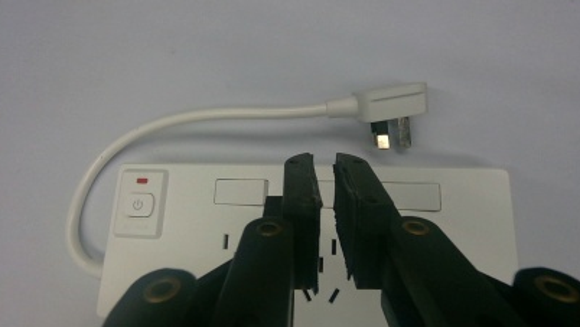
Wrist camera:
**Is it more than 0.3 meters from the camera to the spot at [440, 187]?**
No.

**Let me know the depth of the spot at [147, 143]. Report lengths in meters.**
Approx. 0.214 meters.

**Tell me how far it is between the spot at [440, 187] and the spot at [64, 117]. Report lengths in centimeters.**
Approx. 25.6 centimeters.

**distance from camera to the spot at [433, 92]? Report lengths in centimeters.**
Approx. 19.0 centimeters.

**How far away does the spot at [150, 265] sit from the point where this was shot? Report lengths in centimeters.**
Approx. 17.1 centimeters.

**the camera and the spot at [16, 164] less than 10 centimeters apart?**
No.

